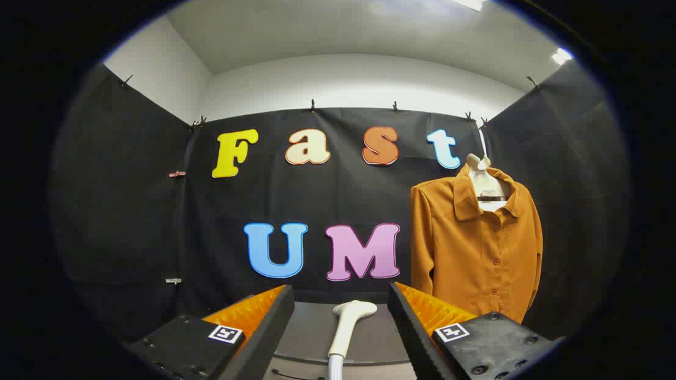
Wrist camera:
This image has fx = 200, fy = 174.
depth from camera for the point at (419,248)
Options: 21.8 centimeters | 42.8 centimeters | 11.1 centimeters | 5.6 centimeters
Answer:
42.8 centimeters
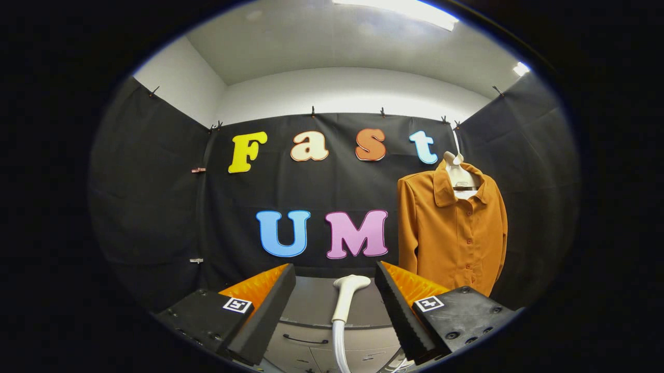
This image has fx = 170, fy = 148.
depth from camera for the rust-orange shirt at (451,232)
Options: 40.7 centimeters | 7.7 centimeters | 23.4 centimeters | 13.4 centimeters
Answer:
40.7 centimeters
